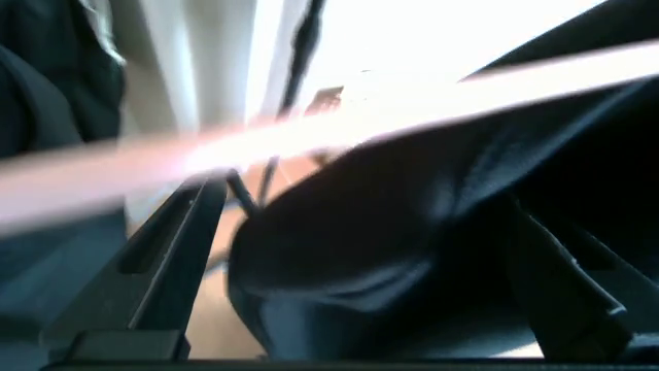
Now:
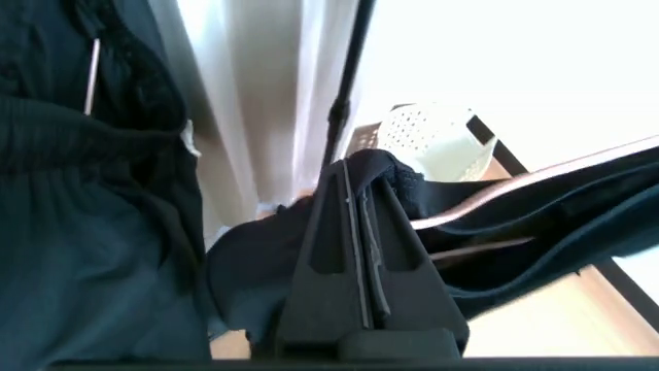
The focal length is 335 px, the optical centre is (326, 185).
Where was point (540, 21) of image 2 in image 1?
out of view
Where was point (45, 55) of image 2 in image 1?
out of view
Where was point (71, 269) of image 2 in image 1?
out of view
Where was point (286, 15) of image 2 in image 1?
out of view
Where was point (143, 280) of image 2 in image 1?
out of view
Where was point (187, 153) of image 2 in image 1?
[104, 53]
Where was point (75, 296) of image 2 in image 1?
out of view
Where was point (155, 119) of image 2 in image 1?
out of view
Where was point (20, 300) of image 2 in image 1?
out of view
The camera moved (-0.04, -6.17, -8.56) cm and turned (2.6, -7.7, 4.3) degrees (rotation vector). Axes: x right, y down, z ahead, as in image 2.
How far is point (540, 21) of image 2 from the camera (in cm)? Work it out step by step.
Match in image 1: out of view, so can't triangulate
Depth ~ 110.9 cm
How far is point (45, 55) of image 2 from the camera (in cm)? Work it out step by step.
Match in image 1: out of view, so can't triangulate
Depth ~ 26.1 cm
